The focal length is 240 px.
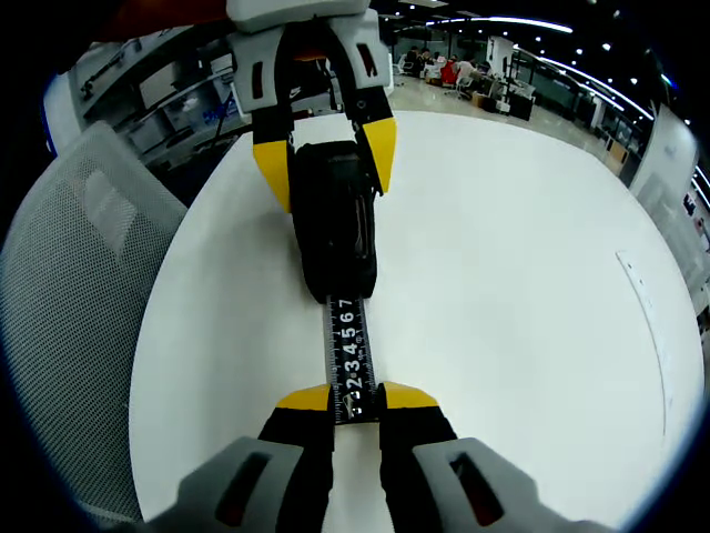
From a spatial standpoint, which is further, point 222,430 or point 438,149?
point 438,149

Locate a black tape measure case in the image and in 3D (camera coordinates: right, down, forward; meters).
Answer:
[336, 217], at (-0.011, -0.030, 0.118)

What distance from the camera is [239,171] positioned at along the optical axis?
0.29m

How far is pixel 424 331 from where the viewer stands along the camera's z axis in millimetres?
144

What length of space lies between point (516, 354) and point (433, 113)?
0.52 meters

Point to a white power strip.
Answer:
[656, 323]

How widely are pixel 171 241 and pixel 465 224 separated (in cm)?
33.7

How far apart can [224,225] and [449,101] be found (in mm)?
4575

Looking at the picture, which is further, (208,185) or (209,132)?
(209,132)

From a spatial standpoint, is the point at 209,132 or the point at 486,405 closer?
the point at 486,405

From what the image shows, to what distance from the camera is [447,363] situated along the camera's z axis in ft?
0.43

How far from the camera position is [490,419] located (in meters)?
0.11

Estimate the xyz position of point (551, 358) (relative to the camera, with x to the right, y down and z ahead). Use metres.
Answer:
(0.144, 0.062, 0.121)

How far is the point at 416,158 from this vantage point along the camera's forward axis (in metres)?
0.28

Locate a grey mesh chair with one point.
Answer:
(78, 299)

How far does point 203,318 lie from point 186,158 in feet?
5.20

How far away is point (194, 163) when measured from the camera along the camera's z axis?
40.06 inches

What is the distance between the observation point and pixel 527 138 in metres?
0.39

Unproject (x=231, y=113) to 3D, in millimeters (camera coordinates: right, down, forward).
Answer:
(-603, -764, 797)

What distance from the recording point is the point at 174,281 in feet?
0.58
